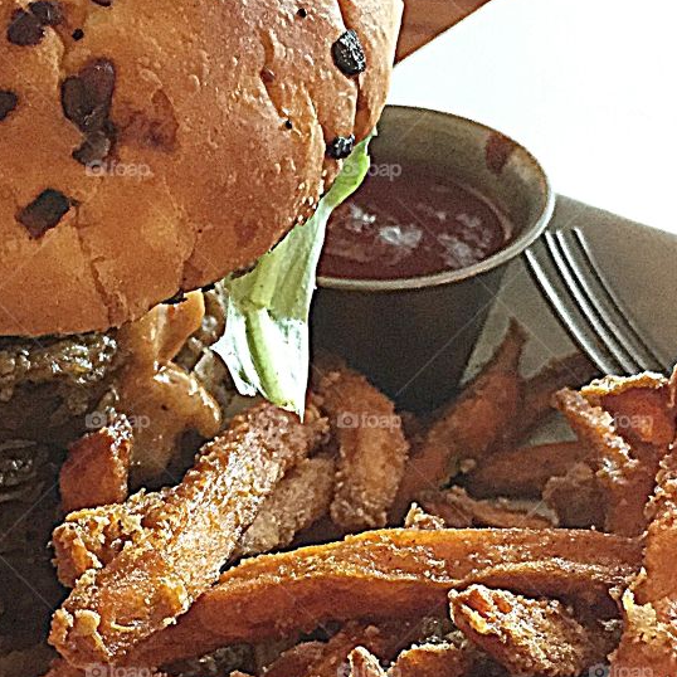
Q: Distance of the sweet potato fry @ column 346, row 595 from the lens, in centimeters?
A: 30.8 centimeters
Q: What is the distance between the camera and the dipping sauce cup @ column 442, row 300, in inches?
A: 15.8 inches
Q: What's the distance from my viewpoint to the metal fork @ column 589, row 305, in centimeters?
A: 42.3 centimeters
